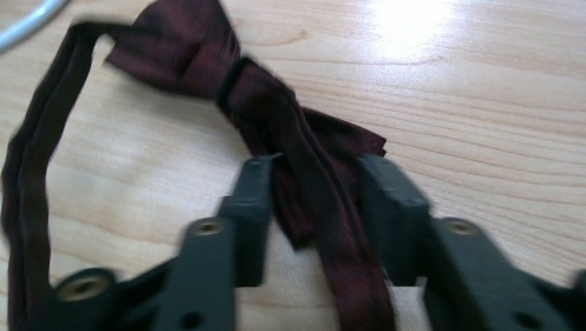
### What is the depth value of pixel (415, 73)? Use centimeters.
14 centimeters

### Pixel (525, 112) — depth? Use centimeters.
13 centimeters

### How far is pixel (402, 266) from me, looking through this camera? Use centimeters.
7 centimeters

